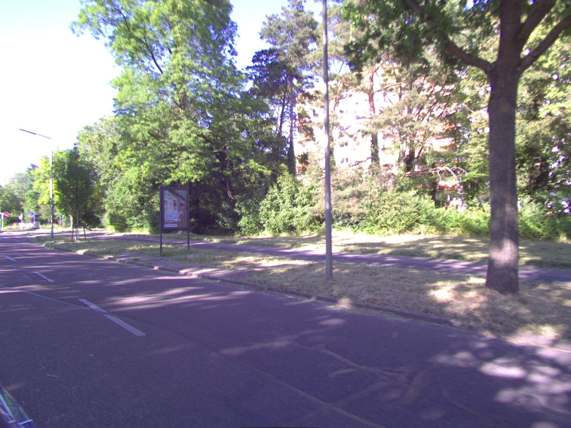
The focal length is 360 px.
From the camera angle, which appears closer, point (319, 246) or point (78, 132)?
point (319, 246)

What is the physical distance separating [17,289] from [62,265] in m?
5.45

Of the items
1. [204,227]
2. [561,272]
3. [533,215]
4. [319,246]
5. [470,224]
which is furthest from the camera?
[204,227]

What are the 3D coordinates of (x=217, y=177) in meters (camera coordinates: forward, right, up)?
(29.26, -5.58, 2.94)

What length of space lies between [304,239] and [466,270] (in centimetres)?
1300

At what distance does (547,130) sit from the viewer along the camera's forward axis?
18060 millimetres

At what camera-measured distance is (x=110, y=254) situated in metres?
16.8

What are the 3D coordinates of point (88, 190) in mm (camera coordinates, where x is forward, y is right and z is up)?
(24873, -13889, 1597)

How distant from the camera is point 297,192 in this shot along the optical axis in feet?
87.6

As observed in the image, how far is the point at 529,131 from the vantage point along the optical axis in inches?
710

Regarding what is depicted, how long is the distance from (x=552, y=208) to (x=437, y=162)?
744cm

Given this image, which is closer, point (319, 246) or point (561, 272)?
point (561, 272)

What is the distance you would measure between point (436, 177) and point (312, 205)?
8.61 metres

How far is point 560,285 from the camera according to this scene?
286 inches

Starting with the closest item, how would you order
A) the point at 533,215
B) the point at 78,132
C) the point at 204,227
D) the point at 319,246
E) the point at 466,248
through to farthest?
1. the point at 466,248
2. the point at 319,246
3. the point at 533,215
4. the point at 204,227
5. the point at 78,132

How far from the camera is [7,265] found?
1253 centimetres

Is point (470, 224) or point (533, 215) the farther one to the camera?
point (533, 215)

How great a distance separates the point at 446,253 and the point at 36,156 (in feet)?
185

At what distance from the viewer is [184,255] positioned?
15.6 metres

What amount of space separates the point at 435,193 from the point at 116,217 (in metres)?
32.3

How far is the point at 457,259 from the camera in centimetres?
1228

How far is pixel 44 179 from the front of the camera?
5441 centimetres

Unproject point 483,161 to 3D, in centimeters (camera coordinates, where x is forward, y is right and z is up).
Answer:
(2060, 1132, 295)
